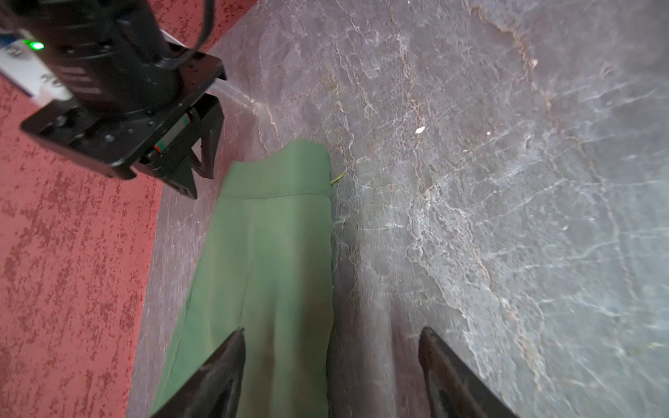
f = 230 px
Checking the spot at pixel (515,322) against the spot at pixel (514,19), the one with less depth is the spot at pixel (515,322).
A string stretched from the spot at pixel (298,73) to the spot at pixel (229,396) would measure 260 millimeters.
The spot at pixel (229,396) appears at a camera distance of 82 millimeters.
Between the spot at pixel (469,113) and the spot at pixel (298,73), the one more in the foreground is the spot at pixel (469,113).
Looking at the spot at pixel (278,255) and the spot at pixel (590,229), the one further back is the spot at pixel (278,255).
